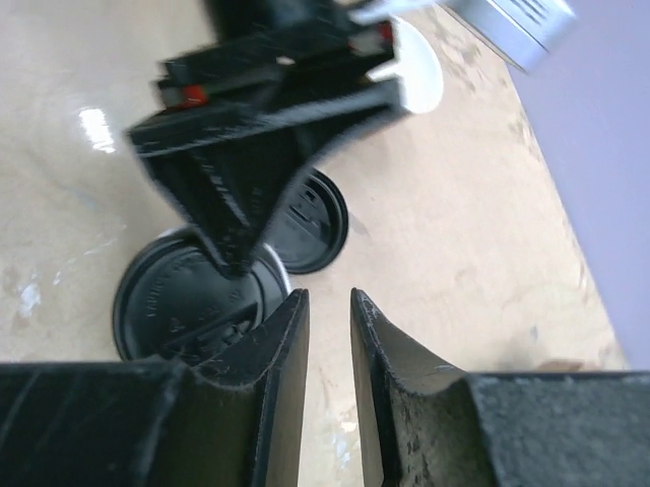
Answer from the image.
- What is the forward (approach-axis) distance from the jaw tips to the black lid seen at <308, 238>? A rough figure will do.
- About 146 mm, forward only.
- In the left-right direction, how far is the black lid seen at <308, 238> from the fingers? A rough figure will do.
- Estimate: 20 mm left.
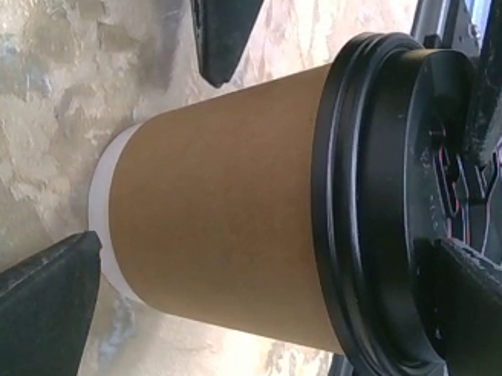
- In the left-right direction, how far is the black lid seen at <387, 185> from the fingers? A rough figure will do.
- Estimate: 27 mm right.
